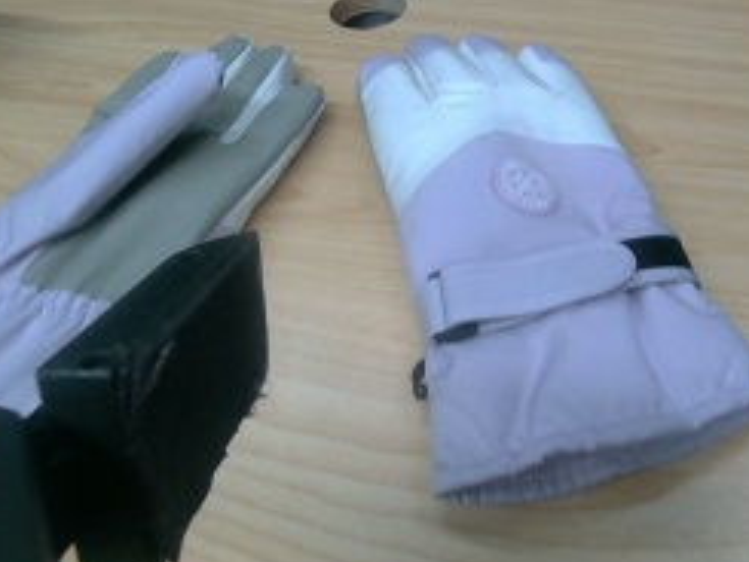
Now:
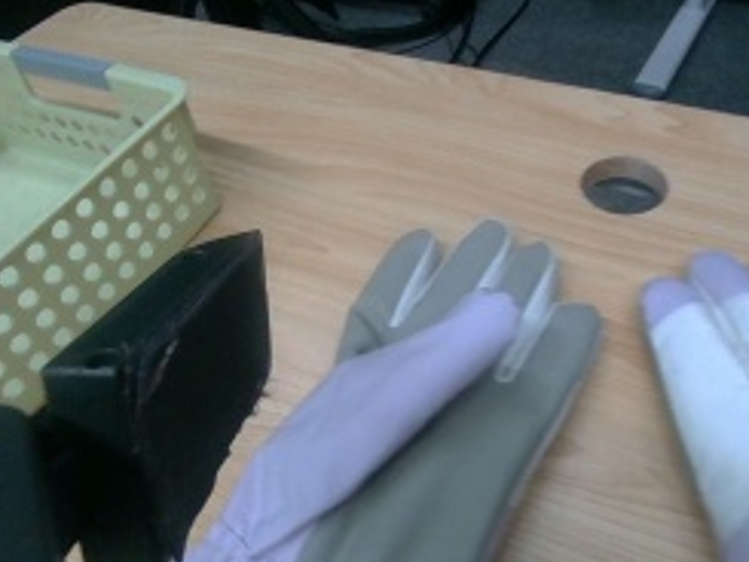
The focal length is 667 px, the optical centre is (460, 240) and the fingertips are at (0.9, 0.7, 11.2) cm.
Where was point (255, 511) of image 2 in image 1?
out of view
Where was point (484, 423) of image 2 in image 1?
[205, 170]
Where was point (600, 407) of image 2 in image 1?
[325, 164]
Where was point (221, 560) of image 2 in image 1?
out of view
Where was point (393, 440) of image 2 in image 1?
[106, 176]
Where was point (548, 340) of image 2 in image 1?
[271, 110]
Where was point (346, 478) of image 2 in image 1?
[63, 210]
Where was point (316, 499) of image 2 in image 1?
[37, 230]
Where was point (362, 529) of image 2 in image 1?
[85, 251]
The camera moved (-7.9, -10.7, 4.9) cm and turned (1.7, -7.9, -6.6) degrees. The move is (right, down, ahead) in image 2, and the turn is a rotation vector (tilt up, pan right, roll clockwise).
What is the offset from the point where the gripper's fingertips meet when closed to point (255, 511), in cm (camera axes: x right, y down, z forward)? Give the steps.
Same point in image 1: out of view, so can't triangulate
Depth ≈ 24.2 cm
Right of the camera = (x - centre x) × depth / focal length = (255 - 460) × 24.2 / 667 = -7.4 cm
Down from the camera = (y - centre y) × depth / focal length = (511 - 240) × 24.2 / 667 = 9.8 cm
From the fingertips = (right, down, depth) - fingertips = (-7.4, 9.8, 24.2) - (0.9, 0.7, 11.2) = (-8.3, 9.1, 13.0) cm
Is that point where the fingertips would close? no
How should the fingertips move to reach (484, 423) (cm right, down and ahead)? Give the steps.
Same point in image 1: (205, 170)
Lens distortion: small
Without the rotation = (205, 170) rotated by (-1.7, 7.9, 6.6) degrees = (314, 170)
Disparity in y = 170 - 423 = -253 px
Pixels from centre = 170 - 240 = -70 px
Depth = (focal length × move down - pixels from centre × move ahead) / disparity = (667 × (-10.7) - (-70) × 4.9) / (-253) = (-7136.9 - (-343)) / (-253) = -6793.9 / (-253) = 26.9 cm
Right of the camera = (x - centre x) × depth / focal length = (484 - 460) × 26.9 / 667 = 1.0 cm
Down from the camera = (y - centre y) × depth / focal length = (423 - 240) × 26.9 / 667 = 7.4 cm
From the fingertips = (right, down, depth) - fingertips = (1.0, 7.4, 26.9) - (0.9, 0.7, 11.2) = (0.1, 6.7, 15.7) cm
Is that point where the fingertips would close? no
